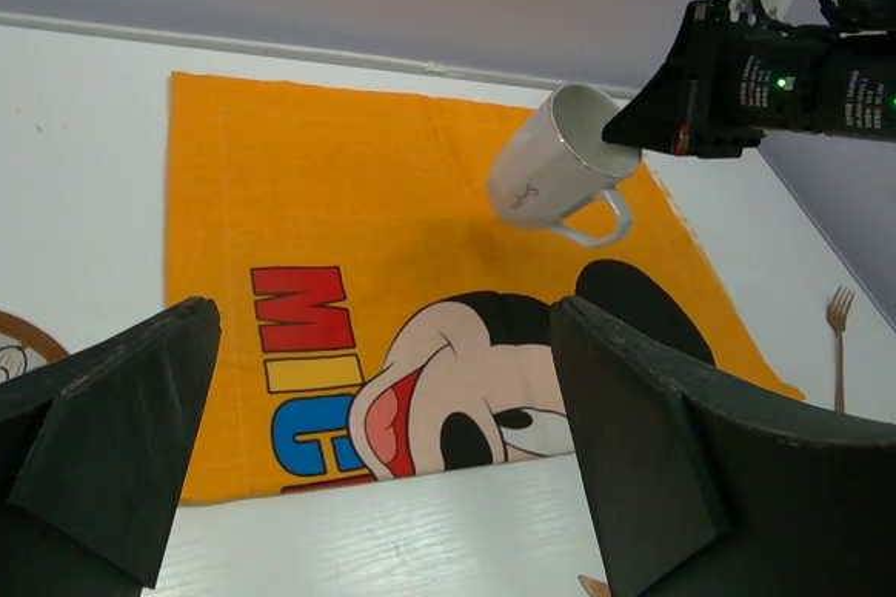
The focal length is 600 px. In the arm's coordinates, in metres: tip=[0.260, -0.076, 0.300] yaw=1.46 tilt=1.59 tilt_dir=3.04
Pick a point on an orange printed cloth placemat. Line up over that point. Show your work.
Orange printed cloth placemat: pixel (384, 354)
Going straight down, the gripper lands at: (256, 561)
Gap right in the image ≈ 0.076 m
Gap up in the image ≈ 0.152 m
Image right, in the arm's axes = (cos(yaw), sin(yaw)) = (cos(1.46), sin(1.46)) = (0.111, 0.994)
Image up, in the arm's axes = (-sin(yaw), cos(yaw)) = (-0.994, 0.111)
Move = gap right * image right + gap up * image up = 0.076 * (0.111, 0.994) + 0.152 * (-0.994, 0.111) = (-0.143, 0.092) m
New position = tip + move = (0.260, -0.076) + (-0.143, 0.092) = (0.117, 0.016) m
Distance to move = sqrt((-0.143)^2 + 0.092^2) = 0.170 m
Already lined up (within 0.02 m)? 0.170 >= 0.02, so no
